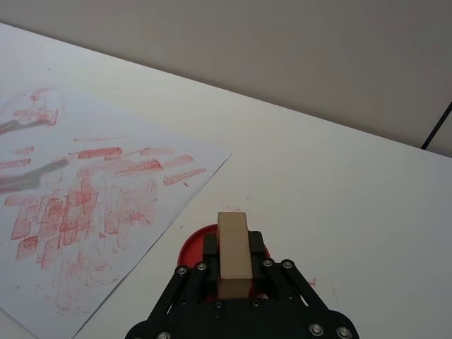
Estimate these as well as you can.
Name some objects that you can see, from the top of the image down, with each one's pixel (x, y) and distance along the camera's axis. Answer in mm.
- white paper sheet: [87, 186]; 250 mm
- red round ink pad: [191, 253]; 193 mm

